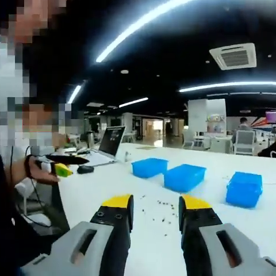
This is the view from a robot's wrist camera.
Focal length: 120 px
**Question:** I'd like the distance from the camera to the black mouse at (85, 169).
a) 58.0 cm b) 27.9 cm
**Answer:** a

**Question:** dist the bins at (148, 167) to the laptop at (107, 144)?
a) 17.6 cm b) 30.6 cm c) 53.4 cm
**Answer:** c

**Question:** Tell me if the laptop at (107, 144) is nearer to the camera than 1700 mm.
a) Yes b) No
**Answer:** a

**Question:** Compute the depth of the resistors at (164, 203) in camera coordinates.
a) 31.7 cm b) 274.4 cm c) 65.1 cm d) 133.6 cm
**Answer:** a

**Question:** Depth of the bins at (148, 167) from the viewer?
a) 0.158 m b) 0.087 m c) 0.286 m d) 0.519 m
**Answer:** d

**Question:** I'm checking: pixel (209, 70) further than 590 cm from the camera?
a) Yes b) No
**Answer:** b

